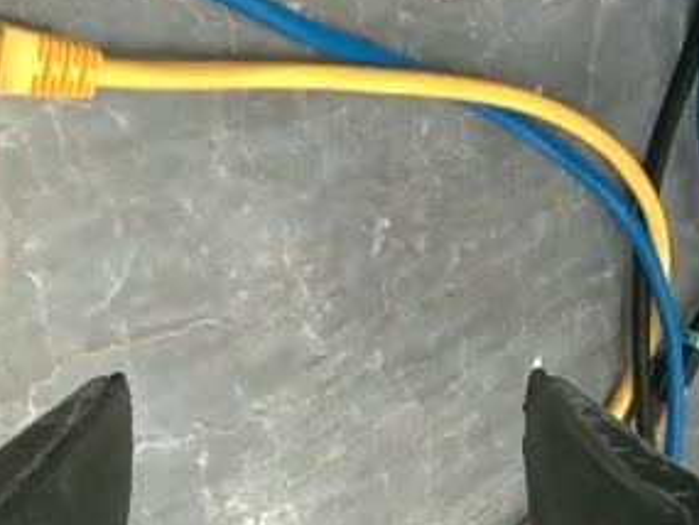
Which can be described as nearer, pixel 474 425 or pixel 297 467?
pixel 297 467

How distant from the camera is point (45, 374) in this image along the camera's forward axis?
247mm

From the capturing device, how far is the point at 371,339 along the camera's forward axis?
31.0 centimetres

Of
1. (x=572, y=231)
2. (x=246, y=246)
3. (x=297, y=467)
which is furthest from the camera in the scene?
(x=572, y=231)

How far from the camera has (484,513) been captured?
373mm

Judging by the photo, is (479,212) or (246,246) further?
(479,212)

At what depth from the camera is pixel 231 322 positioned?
0.275 meters

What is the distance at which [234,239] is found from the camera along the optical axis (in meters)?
0.267

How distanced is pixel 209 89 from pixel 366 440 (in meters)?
0.126

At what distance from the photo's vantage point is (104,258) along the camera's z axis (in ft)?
0.809

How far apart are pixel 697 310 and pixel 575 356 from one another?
68 millimetres

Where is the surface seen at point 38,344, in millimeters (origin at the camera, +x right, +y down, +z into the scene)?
(-72, 19, 243)

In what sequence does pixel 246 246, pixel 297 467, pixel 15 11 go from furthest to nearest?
pixel 297 467, pixel 246 246, pixel 15 11

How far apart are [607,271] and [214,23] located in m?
0.184

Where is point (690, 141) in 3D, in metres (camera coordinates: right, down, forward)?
(0.120, -0.043, 0.374)

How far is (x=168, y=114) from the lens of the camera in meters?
0.243

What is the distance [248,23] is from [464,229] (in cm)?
10.1

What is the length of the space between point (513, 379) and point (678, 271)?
0.085 meters

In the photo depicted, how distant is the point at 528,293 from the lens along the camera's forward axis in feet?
1.138

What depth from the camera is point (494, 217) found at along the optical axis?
12.76 inches

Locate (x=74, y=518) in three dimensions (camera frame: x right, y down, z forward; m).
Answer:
(-0.029, 0.027, 0.111)

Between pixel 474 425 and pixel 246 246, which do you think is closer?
pixel 246 246

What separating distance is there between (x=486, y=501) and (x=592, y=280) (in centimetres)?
8.5
